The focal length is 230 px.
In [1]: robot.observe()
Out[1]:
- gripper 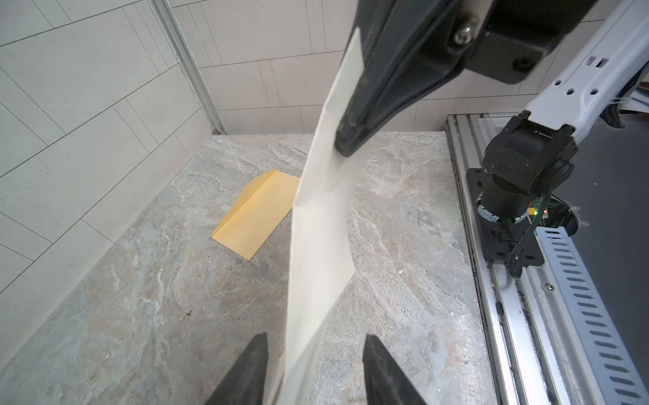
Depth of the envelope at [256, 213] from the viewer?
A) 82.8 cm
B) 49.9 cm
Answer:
B) 49.9 cm
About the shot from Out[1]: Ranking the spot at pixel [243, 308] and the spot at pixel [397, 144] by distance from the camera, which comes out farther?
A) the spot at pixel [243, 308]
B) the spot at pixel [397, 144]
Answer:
B) the spot at pixel [397, 144]
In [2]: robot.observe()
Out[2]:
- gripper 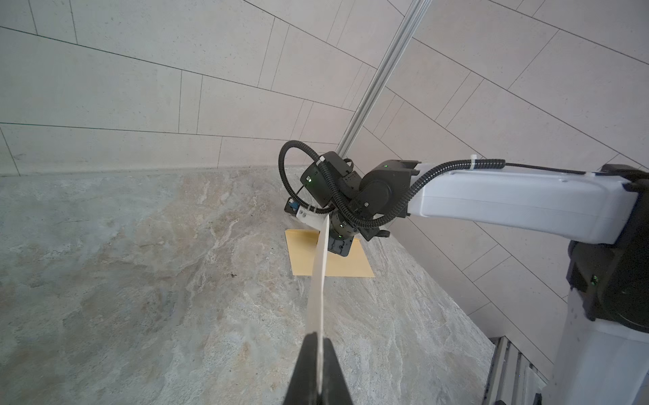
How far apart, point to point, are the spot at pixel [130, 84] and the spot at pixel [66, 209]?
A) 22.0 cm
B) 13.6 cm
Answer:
A) 22.0 cm
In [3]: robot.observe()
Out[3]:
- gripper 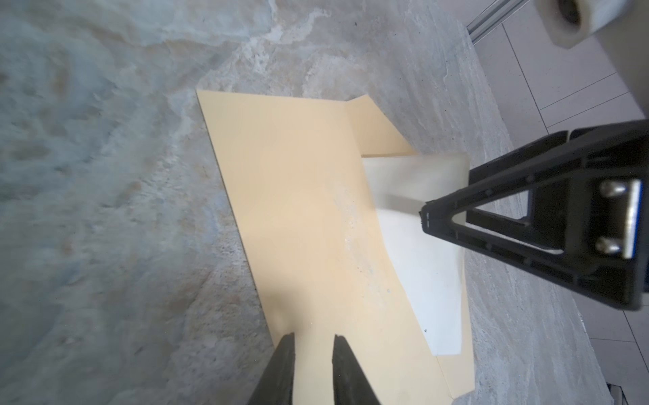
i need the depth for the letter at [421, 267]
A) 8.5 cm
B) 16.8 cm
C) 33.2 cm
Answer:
B) 16.8 cm
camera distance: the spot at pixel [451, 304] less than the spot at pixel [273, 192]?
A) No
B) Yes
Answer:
A) No
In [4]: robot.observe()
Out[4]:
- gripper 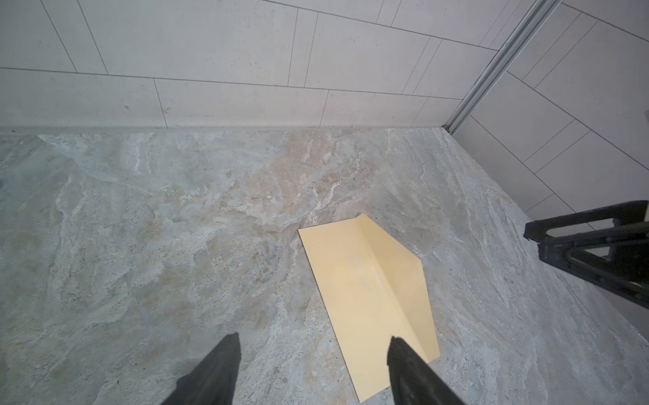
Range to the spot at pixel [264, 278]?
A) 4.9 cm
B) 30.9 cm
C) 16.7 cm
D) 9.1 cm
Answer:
B) 30.9 cm
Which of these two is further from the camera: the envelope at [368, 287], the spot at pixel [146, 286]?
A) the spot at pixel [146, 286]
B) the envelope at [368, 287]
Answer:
B) the envelope at [368, 287]
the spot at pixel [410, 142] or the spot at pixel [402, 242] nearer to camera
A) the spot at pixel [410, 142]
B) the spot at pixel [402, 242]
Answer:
B) the spot at pixel [402, 242]
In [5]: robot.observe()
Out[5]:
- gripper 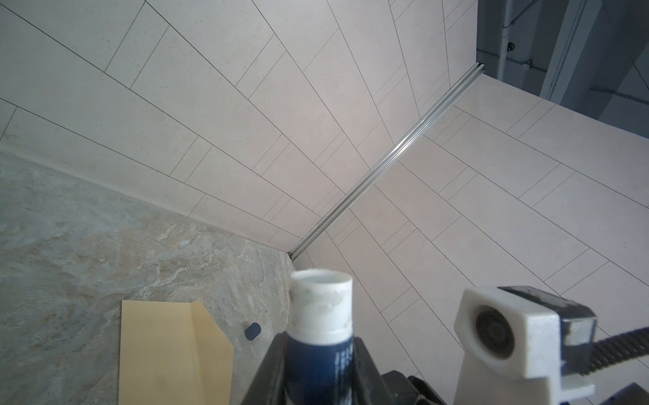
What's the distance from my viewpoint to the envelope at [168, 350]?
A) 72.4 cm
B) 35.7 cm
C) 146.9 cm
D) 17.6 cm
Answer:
B) 35.7 cm
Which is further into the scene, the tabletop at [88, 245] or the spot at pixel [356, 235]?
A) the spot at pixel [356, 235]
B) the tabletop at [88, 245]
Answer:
A) the spot at pixel [356, 235]
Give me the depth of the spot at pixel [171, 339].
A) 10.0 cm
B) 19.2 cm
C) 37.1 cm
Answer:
C) 37.1 cm
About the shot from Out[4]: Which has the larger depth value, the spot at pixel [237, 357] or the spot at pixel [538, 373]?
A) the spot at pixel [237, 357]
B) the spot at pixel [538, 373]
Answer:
B) the spot at pixel [538, 373]
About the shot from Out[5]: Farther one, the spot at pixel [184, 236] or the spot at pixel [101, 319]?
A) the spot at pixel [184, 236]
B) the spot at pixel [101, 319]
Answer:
A) the spot at pixel [184, 236]
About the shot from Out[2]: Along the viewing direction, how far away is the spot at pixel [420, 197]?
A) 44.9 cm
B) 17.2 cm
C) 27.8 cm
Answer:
C) 27.8 cm
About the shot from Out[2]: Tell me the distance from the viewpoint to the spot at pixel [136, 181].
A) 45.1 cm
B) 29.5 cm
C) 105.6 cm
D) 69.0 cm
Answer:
A) 45.1 cm
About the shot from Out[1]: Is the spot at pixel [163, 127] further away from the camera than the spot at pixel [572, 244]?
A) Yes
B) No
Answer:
A) Yes
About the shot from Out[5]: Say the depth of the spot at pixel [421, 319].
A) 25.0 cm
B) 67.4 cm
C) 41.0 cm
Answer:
B) 67.4 cm
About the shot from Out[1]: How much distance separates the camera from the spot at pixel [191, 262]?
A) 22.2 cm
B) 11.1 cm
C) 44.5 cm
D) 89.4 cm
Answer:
C) 44.5 cm
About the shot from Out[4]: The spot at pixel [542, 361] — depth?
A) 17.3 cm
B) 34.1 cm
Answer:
B) 34.1 cm
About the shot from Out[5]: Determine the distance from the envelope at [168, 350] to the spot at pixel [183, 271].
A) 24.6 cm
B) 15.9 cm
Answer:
B) 15.9 cm
